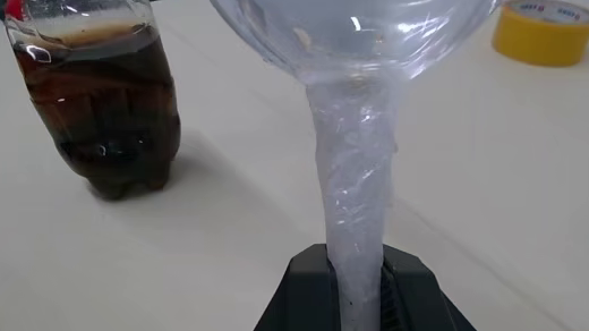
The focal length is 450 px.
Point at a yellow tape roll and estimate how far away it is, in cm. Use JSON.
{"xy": [543, 33], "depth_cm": 41.7}
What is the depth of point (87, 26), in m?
0.208
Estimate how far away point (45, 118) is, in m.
0.230
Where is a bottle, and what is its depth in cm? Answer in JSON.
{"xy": [83, 33], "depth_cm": 20.7}
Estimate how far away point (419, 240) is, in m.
0.241
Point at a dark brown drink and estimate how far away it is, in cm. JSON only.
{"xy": [100, 85], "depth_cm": 22.2}
